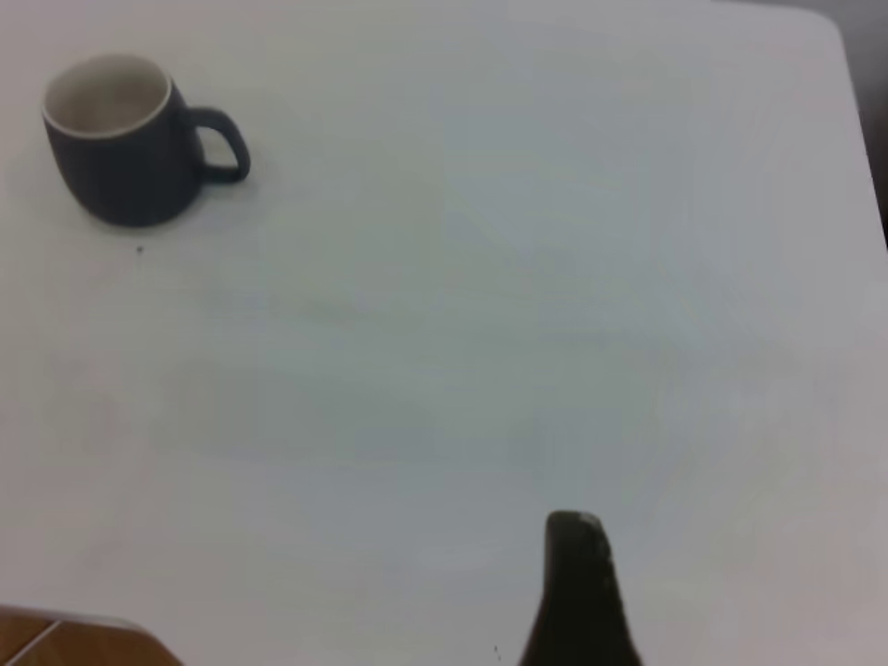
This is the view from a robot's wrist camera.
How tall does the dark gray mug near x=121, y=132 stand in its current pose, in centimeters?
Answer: 9.4 cm.
